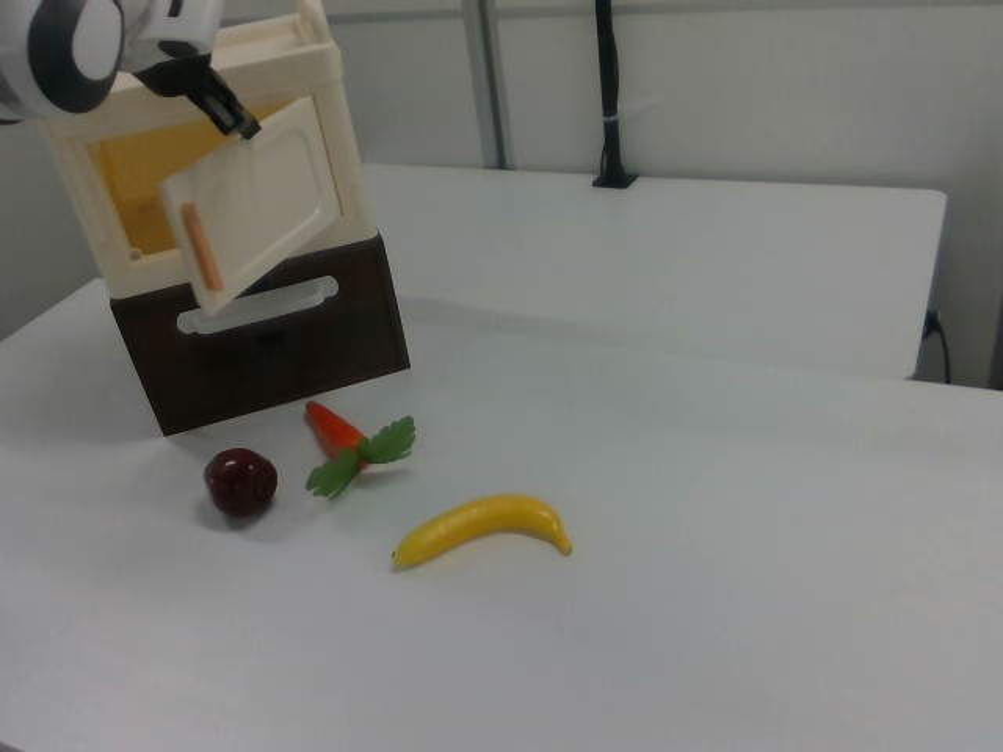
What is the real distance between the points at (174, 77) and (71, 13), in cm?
16.6
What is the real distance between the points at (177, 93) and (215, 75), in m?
0.049
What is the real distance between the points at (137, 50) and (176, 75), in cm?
5.8
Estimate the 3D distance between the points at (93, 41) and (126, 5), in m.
0.078
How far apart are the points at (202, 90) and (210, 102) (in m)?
0.017
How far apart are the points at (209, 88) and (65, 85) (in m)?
0.202
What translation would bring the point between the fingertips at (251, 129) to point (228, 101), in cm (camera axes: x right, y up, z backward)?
-0.6, 1.1, 6.9
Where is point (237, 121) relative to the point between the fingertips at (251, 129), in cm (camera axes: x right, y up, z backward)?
1.3, -1.9, 10.2
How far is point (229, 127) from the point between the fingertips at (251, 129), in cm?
10.6
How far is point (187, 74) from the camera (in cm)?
89.1
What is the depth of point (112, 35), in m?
0.757
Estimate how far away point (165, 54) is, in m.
0.839
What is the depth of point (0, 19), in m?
0.712
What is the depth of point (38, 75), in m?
0.718
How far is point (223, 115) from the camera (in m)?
0.934
